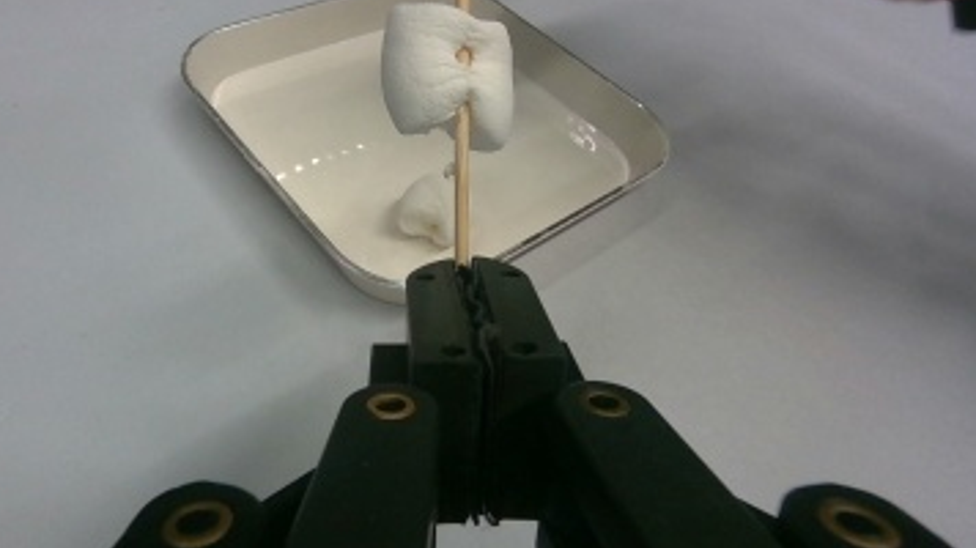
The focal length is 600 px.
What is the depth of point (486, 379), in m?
0.081
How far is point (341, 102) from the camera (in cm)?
24.6
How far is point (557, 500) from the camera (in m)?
0.074
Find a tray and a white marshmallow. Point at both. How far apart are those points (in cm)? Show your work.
Tray: at (283, 72), depth ≈ 25.3 cm
White marshmallow: at (431, 83), depth ≈ 12.8 cm
Offset in the image plane ≈ 7.5 cm
Depth offset = 25.3 - 12.8 = 12.5 cm
Straight-line distance = √(offset in the image plane² + depth offset²) = √(7.5² + 12.5²) = 14.6 cm
